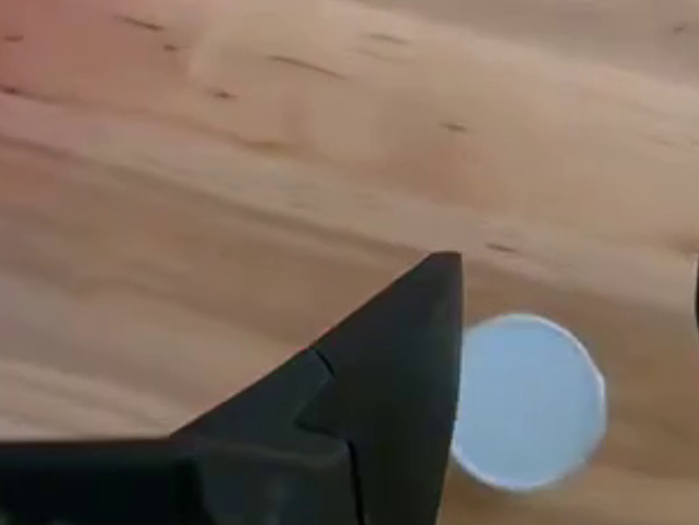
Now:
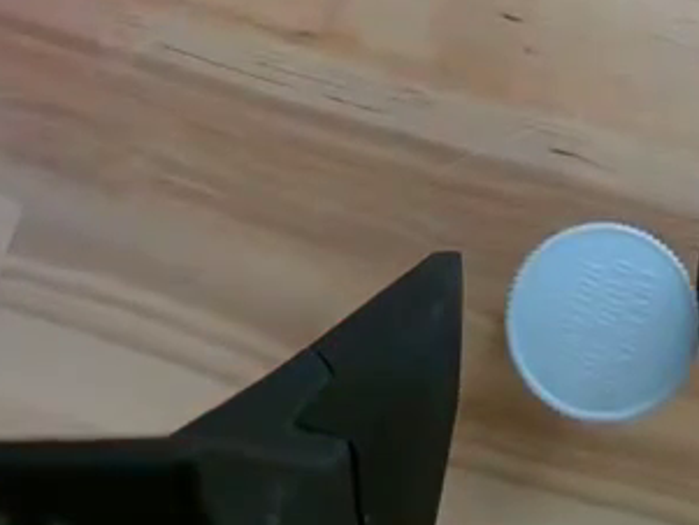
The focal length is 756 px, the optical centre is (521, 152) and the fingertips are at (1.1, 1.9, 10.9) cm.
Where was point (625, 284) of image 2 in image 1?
[542, 369]
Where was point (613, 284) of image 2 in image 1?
[532, 369]
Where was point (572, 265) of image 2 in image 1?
[496, 352]
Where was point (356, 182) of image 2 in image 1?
[313, 279]
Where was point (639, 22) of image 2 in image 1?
[567, 128]
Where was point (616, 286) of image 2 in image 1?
[534, 370]
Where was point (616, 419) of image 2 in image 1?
[539, 487]
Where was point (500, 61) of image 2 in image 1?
[444, 166]
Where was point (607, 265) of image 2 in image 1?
[525, 353]
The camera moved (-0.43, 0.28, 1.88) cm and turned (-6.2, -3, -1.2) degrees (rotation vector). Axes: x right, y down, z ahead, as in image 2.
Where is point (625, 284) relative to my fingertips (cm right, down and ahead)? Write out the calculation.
Match in image 1: (542, 369)
Lens distortion: small
Corrected for the turn = (542, 369) rotated by (6.2, 3, 1.2) degrees = (577, 284)
Shift in x = 577 - 625 = -48 px
Pixels from centre = 577 - 521 = 56 px
Depth = (focal length * move right - pixels from centre * move ahead) / shift = (756 * (-0.43) - 56 * 1.88) / (-48) = (-325.08 - 105.28) / (-48) = -430.36 / (-48) = 9.0 cm
Right of the camera = (x - centre x) * depth / focal length = (625 - 521) * 9.0 / 756 = 1.2 cm
Down from the camera = (y - centre y) * depth / focal length = (284 - 152) * 9.0 / 756 = 1.6 cm
From the fingertips = (right, down, depth) - fingertips = (1.2, 1.6, 9.0) - (1.1, 1.9, 10.9) = (0.1, -0.3, -1.9) cm
Between the fingers? yes
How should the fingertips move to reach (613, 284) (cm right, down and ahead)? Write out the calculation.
Match in image 1: (532, 369)
Lens distortion: small
Corrected for the turn = (532, 369) rotated by (6.2, 3, 1.2) degrees = (567, 284)
Shift in x = 567 - 613 = -46 px
Pixels from centre = 567 - 521 = 46 px
Depth = (focal length * move right - pixels from centre * move ahead) / shift = (756 * (-0.43) - 46 * 1.88) / (-46) = (-325.08 - 86.48) / (-46) = -411.56 / (-46) = 8.9 cm
Right of the camera = (x - centre x) * depth / focal length = (613 - 521) * 8.9 / 756 = 1.1 cm
Down from the camera = (y - centre y) * depth / focal length = (284 - 152) * 8.9 / 756 = 1.6 cm
From the fingertips = (right, down, depth) - fingertips = (1.1, 1.6, 8.9) - (1.1, 1.9, 10.9) = (0.0, -0.3, -2.0) cm
Between the fingers? yes
